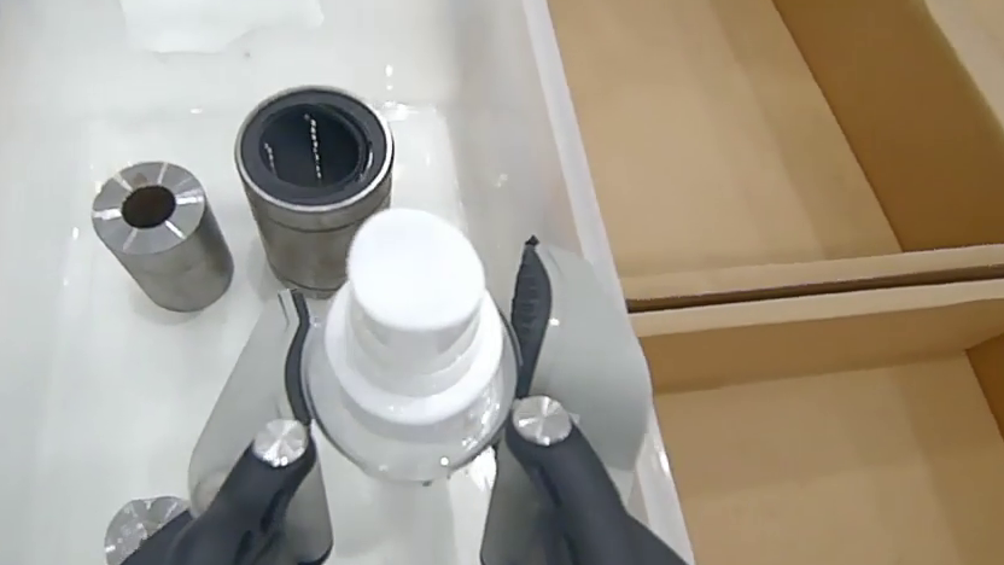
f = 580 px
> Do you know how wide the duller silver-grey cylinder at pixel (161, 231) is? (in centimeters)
3.8 centimeters
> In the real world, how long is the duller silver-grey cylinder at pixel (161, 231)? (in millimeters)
60 millimeters
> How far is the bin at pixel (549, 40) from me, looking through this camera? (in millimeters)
181 millimeters
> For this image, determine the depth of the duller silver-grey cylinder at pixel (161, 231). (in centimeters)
19.5 centimeters
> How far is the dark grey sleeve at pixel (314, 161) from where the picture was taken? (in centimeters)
21.6 centimeters
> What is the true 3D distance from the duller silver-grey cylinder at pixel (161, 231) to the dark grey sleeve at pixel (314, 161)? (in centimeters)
5.9 centimeters
